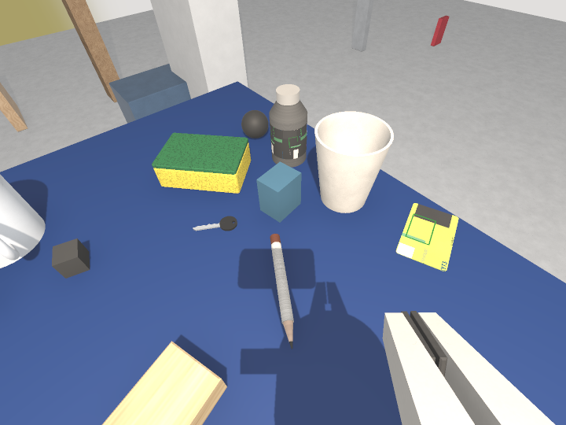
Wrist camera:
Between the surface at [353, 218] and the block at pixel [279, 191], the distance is 10 centimeters.
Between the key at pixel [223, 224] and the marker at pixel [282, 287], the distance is 12 centimeters.
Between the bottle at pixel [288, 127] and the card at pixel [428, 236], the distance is 22 centimeters.
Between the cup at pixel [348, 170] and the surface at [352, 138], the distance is 7 centimeters.
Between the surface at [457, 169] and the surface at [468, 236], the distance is 165 centimeters.
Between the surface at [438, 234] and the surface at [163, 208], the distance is 34 centimeters.
